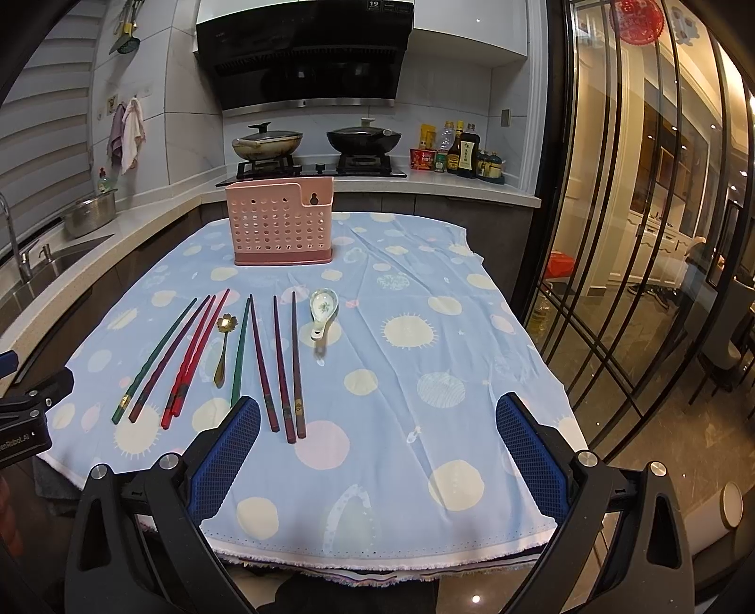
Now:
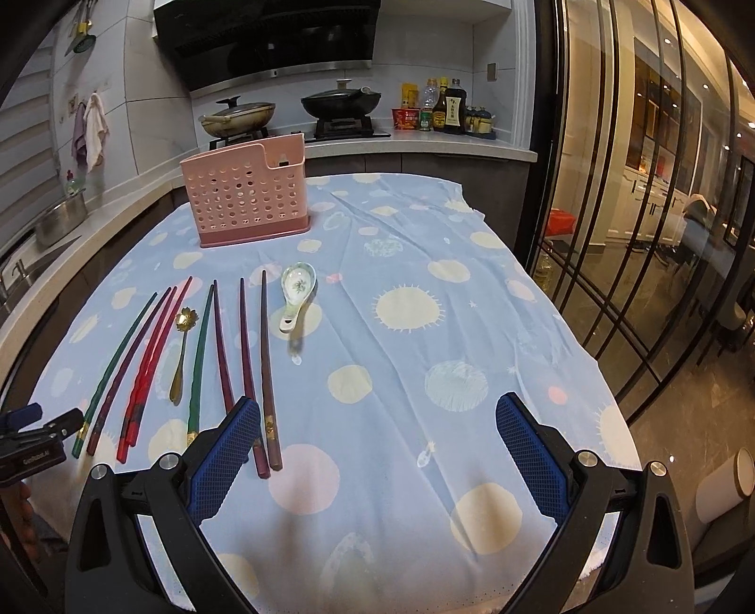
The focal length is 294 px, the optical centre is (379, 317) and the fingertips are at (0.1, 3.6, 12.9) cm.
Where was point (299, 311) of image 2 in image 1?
[324, 326]
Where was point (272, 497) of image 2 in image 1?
[296, 456]
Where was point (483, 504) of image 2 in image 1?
[455, 474]
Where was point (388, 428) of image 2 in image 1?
[388, 414]
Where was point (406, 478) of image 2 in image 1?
[399, 450]
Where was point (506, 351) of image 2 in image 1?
[483, 368]
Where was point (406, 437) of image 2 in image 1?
[401, 422]
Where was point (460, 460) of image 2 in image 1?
[440, 442]
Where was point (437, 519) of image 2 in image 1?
[419, 480]
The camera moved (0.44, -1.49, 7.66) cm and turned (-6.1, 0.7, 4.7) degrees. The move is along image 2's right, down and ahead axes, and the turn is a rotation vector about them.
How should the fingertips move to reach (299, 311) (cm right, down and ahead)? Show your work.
Same point in image 1: (324, 326)
Lens distortion: small
Corrected for the turn = (324, 326) rotated by (6.1, -0.7, -4.7) degrees = (320, 299)
Shift in x = 320 − 299 = 21 px
Pixels from centre = 320 − 379 = -59 px
Depth = (focal length × move right − pixels from centre × move ahead) / shift = (294 × 0.44 − (-59) × 7.66) / 21 = (129.36 − (-451.94)) / 21 = 581.3 / 21 = 27.7 cm
Right of the camera ≈ -7.8 cm
Down from the camera ≈ -0.6 cm
Offset = (right, down, depth) − fingertips = (-7.8, -0.6, 27.7) − (0.1, 3.6, 12.9) = (-7.9, -4.2, 14.8) cm
Between the fingers? no
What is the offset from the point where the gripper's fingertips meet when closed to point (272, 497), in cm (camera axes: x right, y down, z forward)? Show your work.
Same point in image 1: (296, 456)
Lens distortion: too large to triangulate
Depth by eye ≈ 14.6 cm
Right of the camera ≈ -6.6 cm
Down from the camera ≈ 10.9 cm
Offset = (right, down, depth) − fingertips = (-6.6, 10.9, 14.6) − (0.1, 3.6, 12.9) = (-6.7, 7.3, 1.7) cm
Between the fingers? no
